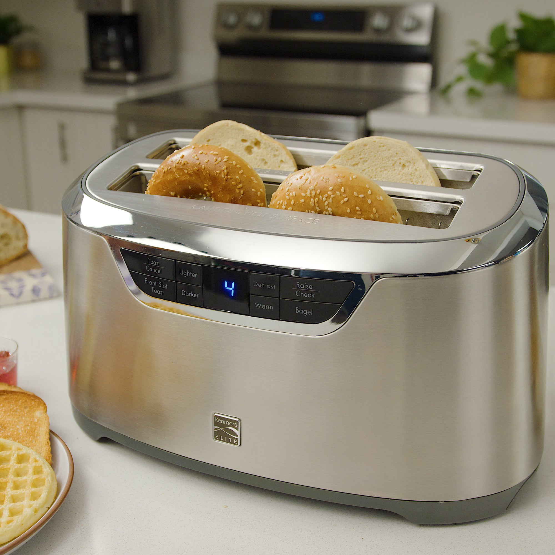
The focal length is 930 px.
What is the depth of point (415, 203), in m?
0.821
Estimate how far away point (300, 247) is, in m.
0.694
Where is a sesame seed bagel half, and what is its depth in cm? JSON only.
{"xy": [334, 194], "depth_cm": 75.6}
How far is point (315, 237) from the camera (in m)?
0.697
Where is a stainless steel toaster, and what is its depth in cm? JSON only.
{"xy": [315, 333], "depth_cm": 69.8}
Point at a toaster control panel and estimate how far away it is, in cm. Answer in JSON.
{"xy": [237, 288], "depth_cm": 71.1}
